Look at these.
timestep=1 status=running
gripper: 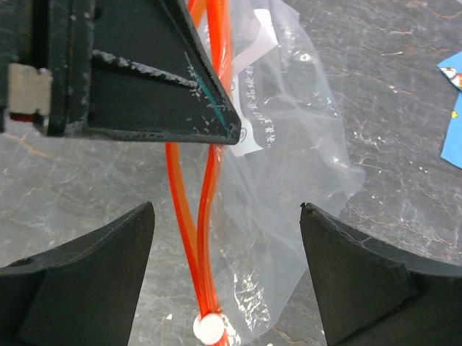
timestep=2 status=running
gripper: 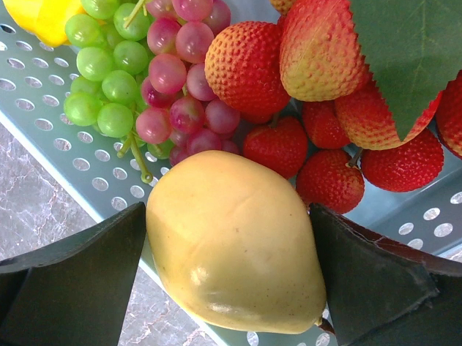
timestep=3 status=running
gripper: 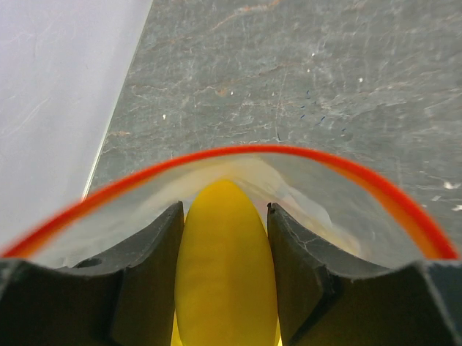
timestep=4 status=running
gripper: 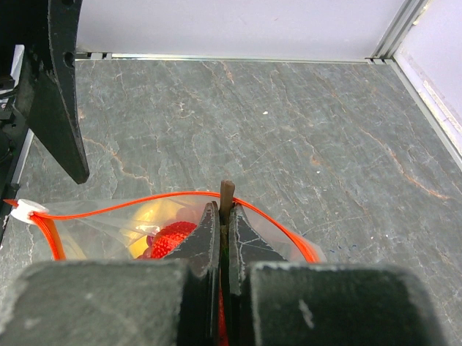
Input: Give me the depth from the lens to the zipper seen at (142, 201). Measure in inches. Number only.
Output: 15.4
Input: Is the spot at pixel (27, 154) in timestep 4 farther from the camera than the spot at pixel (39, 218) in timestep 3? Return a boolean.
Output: false
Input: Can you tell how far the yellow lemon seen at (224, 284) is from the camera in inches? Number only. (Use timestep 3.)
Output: 4.6
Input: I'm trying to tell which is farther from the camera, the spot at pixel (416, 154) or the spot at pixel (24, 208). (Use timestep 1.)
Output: spot at pixel (416, 154)
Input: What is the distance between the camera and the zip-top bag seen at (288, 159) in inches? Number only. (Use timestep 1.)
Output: 12.6
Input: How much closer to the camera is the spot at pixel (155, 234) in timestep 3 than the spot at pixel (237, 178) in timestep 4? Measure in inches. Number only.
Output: 13.0
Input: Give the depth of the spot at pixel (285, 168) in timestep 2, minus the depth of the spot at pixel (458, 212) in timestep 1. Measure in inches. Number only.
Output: -7.2
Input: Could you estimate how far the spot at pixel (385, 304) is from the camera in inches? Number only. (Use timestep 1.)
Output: 2.7
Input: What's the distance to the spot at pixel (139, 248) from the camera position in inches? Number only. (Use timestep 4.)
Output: 14.1
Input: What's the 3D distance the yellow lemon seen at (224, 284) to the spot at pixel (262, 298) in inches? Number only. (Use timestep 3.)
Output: 0.7
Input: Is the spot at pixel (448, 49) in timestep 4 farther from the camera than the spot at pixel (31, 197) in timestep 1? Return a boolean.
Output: true
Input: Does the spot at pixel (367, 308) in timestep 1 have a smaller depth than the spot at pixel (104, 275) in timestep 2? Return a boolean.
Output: true
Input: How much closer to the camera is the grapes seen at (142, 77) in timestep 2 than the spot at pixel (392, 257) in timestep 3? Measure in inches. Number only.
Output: 5.7
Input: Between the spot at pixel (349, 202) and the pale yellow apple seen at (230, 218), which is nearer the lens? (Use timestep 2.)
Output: pale yellow apple seen at (230, 218)
